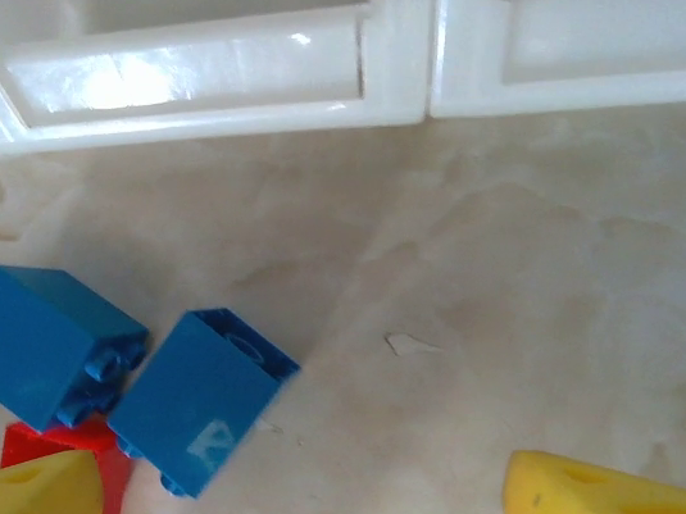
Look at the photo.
1. In the camera image, does the red lego at <25, 444> fail to be on the gripper's left? Format: JSON
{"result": "no"}
2. Would the red lego at <25, 444> get closer to the centre if the camera's view shifted left? Format: JSON
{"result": "yes"}
